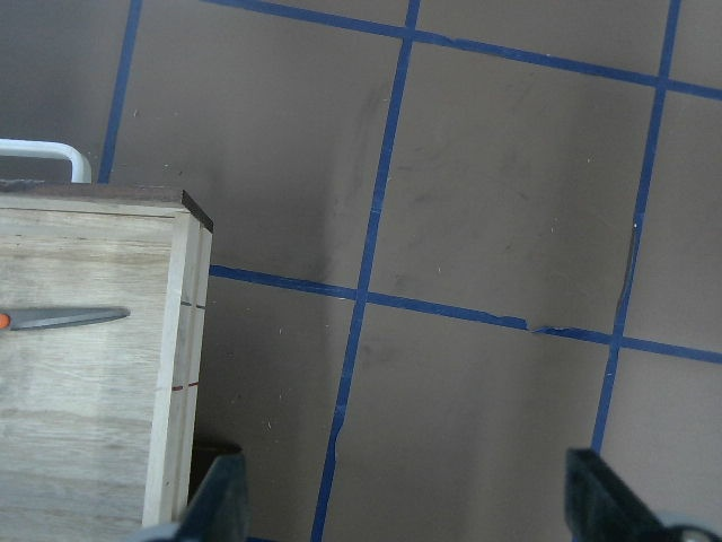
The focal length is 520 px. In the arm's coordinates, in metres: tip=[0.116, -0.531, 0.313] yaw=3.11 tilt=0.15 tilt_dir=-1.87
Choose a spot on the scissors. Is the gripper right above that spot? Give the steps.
Scissors: pixel (14, 318)
Going straight down, the gripper lands at: (366, 350)
Gap right in the image ≈ -0.243 m
Gap up in the image ≈ 0.039 m
Image right, in the arm's axes = (cos(yaw), sin(yaw)) = (cos(3.11), sin(3.11)) = (-1.000, 0.032)
Image up, in the arm's axes = (-sin(yaw), cos(yaw)) = (-0.032, -1.000)
Move = gap right × image right + gap up × image up = -0.243 × (-1.000, 0.032) + 0.039 × (-0.032, -1.000) = (0.242, -0.047) m
New position = tip + move = (0.116, -0.531) + (0.242, -0.047) = (0.358, -0.578) m
Distance to move = √(0.242² + (-0.047)²) = 0.247 m
Lined up (within 0.02 m)? 0.247 ≥ 0.02, so no
